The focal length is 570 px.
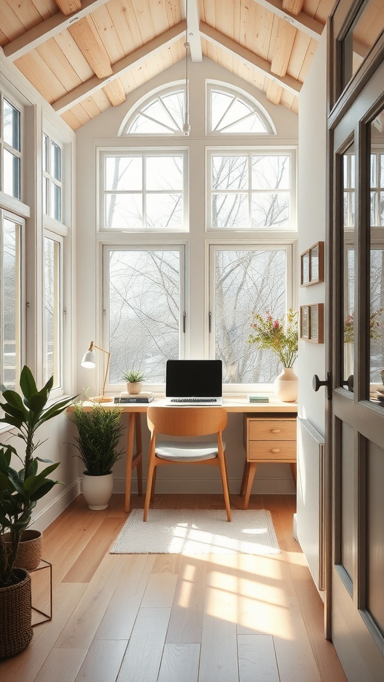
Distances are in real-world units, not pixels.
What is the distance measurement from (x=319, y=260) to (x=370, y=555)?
1.43 metres

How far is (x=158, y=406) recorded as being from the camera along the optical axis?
3721 mm

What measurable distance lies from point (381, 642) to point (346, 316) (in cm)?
106

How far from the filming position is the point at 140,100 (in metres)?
4.58

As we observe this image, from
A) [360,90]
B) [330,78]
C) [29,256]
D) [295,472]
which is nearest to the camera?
[360,90]

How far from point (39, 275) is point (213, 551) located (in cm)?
201

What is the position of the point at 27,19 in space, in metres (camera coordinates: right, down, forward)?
(-0.91, -1.78, 3.15)

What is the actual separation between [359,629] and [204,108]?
3.91 meters

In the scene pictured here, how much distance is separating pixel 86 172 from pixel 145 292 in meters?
1.06

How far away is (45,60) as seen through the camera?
3537 millimetres

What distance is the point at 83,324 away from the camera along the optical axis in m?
4.55

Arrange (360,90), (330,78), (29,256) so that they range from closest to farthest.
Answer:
(360,90)
(330,78)
(29,256)

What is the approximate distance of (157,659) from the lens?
7.11 ft

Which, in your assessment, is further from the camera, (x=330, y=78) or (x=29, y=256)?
(x=29, y=256)

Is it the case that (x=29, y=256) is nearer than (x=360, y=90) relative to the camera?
No

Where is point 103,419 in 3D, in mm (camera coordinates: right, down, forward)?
(-613, 548, 3941)

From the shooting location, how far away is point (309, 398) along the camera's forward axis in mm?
3123

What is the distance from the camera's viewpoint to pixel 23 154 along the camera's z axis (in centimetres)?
354

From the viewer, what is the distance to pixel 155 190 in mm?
4578

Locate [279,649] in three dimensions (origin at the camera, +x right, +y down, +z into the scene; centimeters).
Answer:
(34, 122, 224)

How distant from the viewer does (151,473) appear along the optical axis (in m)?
3.76

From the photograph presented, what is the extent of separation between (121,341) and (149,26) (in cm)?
229

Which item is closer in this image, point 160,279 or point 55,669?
point 55,669
